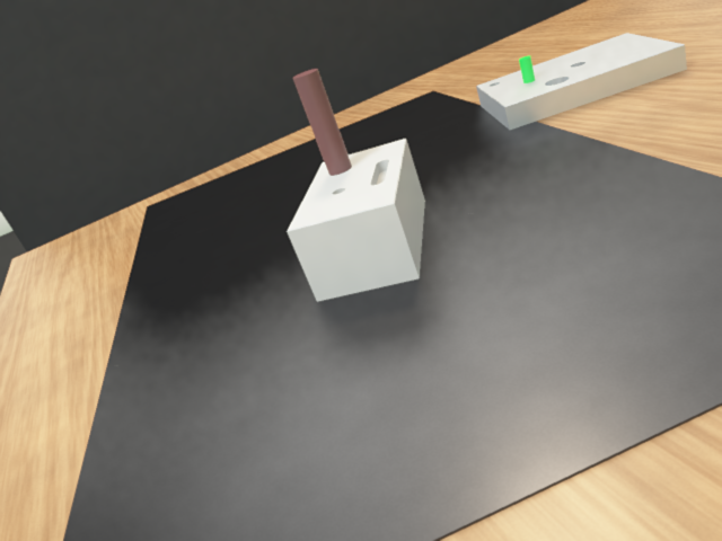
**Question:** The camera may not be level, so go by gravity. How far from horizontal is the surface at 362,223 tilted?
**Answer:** About 90 degrees

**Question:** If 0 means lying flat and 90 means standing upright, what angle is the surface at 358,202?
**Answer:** About 0 degrees

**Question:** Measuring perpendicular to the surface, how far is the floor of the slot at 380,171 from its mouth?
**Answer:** About 0.6 centimetres

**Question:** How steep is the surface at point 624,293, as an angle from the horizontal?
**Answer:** About 0 degrees

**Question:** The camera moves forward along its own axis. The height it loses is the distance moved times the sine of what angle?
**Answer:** About 26 degrees

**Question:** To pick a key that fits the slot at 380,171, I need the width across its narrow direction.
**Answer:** About 0.8 centimetres

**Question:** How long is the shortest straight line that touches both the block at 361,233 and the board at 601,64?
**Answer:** About 11.2 centimetres

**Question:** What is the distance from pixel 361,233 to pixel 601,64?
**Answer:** About 27.6 centimetres

